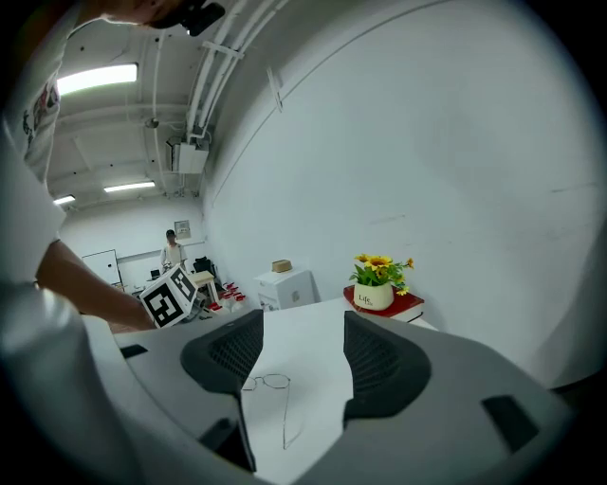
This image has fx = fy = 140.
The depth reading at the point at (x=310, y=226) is 916 millimetres.
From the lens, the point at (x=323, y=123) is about 700 millimetres away.
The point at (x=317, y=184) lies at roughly 819 millimetres from the camera.
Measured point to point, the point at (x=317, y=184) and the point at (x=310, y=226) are 269 millimetres apart.
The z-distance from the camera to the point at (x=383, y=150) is 522 millimetres.
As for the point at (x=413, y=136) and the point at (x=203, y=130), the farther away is the point at (x=203, y=130).
